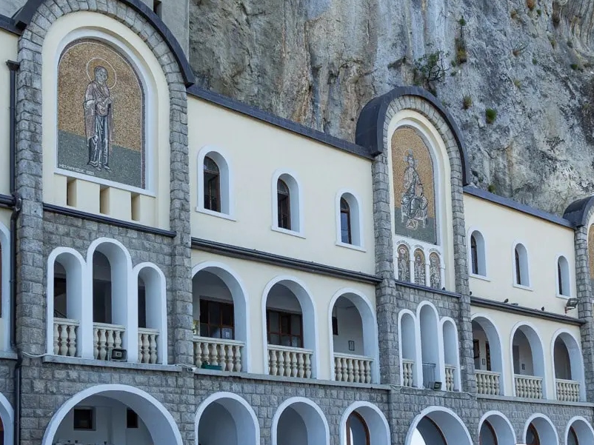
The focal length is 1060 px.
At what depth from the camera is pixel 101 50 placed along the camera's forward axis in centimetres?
2282

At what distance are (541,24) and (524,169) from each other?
856cm

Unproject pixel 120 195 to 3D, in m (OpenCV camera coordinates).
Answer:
(-3.71, -0.58, 22.45)

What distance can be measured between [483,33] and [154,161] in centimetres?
2537

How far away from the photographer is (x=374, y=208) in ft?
93.6

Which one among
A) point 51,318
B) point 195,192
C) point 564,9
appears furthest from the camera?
point 564,9

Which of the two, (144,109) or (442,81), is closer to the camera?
(144,109)

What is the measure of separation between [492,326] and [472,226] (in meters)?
3.10

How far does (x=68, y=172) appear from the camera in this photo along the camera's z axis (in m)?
21.5

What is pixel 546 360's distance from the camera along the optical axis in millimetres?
33709

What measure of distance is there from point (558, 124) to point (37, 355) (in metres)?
32.5

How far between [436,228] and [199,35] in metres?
11.2

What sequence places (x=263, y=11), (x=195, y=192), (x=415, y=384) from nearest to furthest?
(x=195, y=192), (x=415, y=384), (x=263, y=11)

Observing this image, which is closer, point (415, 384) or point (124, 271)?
point (124, 271)

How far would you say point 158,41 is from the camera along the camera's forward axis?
77.8 feet

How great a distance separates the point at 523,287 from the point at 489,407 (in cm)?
465

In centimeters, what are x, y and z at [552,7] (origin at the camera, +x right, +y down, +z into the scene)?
(1206, -1016, 4977)

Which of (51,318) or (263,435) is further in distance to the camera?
(263,435)

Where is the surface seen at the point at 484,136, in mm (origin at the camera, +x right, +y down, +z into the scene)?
(7673, -3526, 43339)

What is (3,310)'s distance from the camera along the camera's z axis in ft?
65.5

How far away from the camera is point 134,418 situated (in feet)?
79.8

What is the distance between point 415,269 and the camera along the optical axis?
96.4 feet

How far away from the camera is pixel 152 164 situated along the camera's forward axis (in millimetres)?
23144
